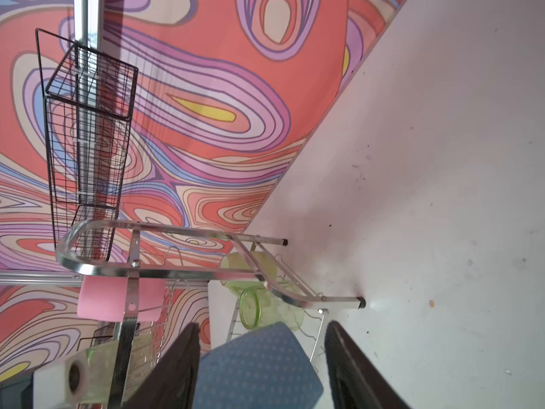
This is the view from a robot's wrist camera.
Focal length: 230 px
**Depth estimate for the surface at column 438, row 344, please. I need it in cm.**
Somewhere near 28.1 cm.

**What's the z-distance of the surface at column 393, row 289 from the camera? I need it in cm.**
33.4 cm or so.

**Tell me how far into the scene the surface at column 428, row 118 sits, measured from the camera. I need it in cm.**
It's 33.4 cm away.

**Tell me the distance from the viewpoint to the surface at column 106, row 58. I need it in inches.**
Maybe 13.8 in.

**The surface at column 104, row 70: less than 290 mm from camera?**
No.

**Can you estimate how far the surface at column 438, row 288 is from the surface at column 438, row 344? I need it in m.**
It's about 0.059 m.

